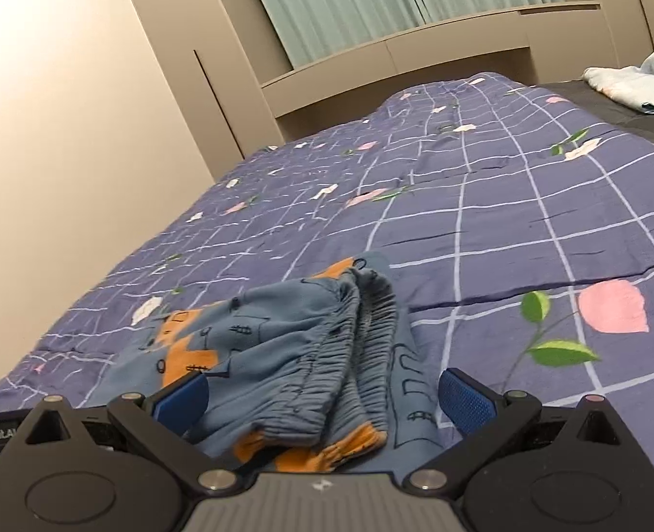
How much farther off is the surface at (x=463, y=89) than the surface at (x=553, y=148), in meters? 0.530 m
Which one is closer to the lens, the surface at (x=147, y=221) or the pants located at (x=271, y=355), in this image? The pants located at (x=271, y=355)
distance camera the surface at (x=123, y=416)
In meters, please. 0.070 m
